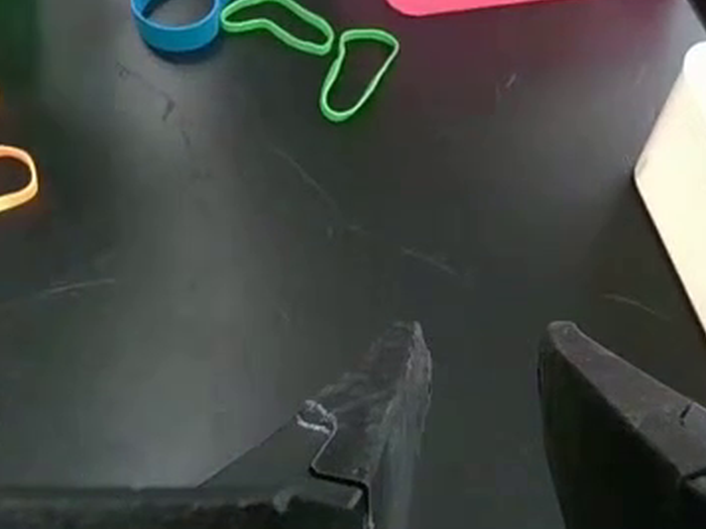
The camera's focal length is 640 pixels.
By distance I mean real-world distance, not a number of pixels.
pixel (x=359, y=141) to pixel (x=427, y=228) dist: 0.065 m.
pixel (x=419, y=512) to pixel (x=258, y=72) dist: 0.253 m.
pixel (x=651, y=270) to pixel (x=554, y=278) dist: 0.055 m.
pixel (x=554, y=278) camera distance: 0.322 m.
farthest of pixel (x=419, y=512) and pixel (x=651, y=270): Pixel (x=651, y=270).
estimated depth of pixel (x=427, y=228): 0.333 m.
